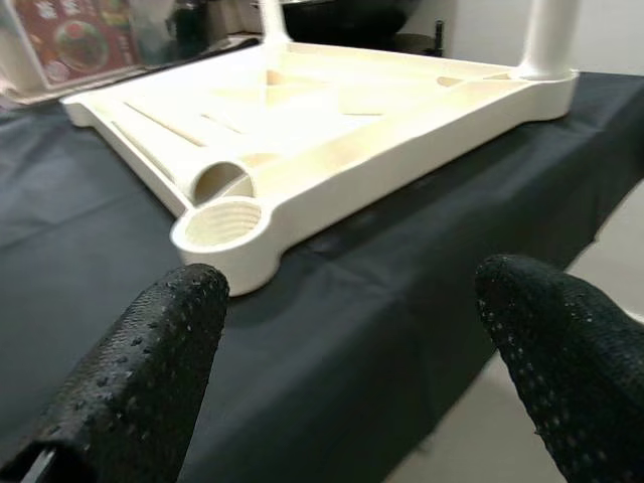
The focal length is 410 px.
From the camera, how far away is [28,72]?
78.4 centimetres

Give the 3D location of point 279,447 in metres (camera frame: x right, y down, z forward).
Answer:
(-0.022, 0.094, 0.185)

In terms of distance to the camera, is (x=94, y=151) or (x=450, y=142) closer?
(x=450, y=142)

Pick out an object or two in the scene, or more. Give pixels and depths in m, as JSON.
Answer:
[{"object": "empty round leg socket", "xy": [222, 222], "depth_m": 0.248}, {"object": "white leg", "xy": [547, 35], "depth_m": 0.368}]

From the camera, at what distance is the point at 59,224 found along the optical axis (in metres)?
0.343

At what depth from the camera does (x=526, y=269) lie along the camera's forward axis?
86 mm

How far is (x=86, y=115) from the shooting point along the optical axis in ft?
1.761

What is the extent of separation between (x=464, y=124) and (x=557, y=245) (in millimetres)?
125

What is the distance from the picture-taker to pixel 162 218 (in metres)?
0.330

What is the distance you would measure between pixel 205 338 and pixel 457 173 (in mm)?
276

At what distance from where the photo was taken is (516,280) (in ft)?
0.282

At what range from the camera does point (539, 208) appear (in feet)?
0.969

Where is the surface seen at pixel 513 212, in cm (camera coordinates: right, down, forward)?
(12.9, -2.0, 27.8)

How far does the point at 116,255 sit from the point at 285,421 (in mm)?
189

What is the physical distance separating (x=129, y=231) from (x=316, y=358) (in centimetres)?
20.5

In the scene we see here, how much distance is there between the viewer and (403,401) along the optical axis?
9.14 inches

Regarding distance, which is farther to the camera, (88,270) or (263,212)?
(88,270)

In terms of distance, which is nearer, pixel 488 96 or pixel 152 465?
pixel 152 465
